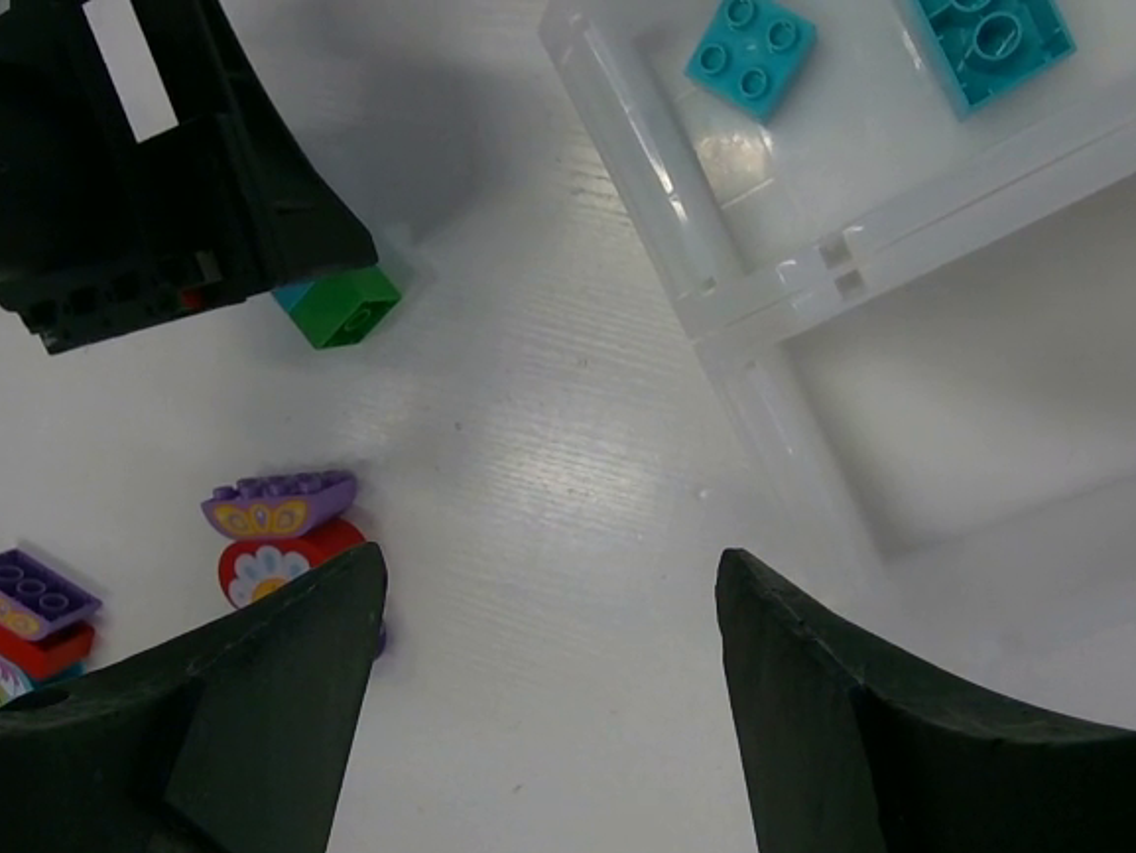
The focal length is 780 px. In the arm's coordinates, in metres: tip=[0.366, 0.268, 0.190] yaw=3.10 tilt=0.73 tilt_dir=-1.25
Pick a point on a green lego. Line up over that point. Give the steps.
Green lego: pixel (333, 310)
Where the gripper would land: (696, 433)
Offset right in the image ~ -0.140 m
Offset up in the image ~ 0.050 m
Image right, in the arm's axes = (cos(yaw), sin(yaw)) = (cos(3.10), sin(3.10)) = (-0.999, 0.042)
Image up, in the arm's axes = (-sin(yaw), cos(yaw)) = (-0.042, -0.999)
Move = offset right * image right + offset up * image up = -0.140 * (-0.999, 0.042) + 0.050 * (-0.042, -0.999) = (0.138, -0.056) m
Target = tip + move = (0.366, 0.268) + (0.138, -0.056) = (0.504, 0.212) m
Length of the move = sqrt(0.138**2 + (-0.056)**2) = 0.149 m
Lined up already (within 0.02 m)? 0.149 >= 0.02, so no
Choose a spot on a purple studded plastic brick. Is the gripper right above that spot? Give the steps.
Purple studded plastic brick: pixel (14, 590)
Where the gripper would land: (696, 433)
Offset right in the image ~ -0.365 m
Offset up in the image ~ -0.097 m
Image right, in the arm's axes = (cos(yaw), sin(yaw)) = (cos(3.10), sin(3.10)) = (-0.999, 0.042)
Image up, in the arm's axes = (-sin(yaw), cos(yaw)) = (-0.042, -0.999)
Move = offset right * image right + offset up * image up = -0.365 * (-0.999, 0.042) + (-0.097) * (-0.042, -0.999) = (0.369, 0.082) m
Target = tip + move = (0.366, 0.268) + (0.369, 0.082) = (0.735, 0.350) m
Length of the move = sqrt(0.369**2 + 0.082**2) = 0.378 m
Lined up (within 0.02 m)? 0.378 >= 0.02, so no
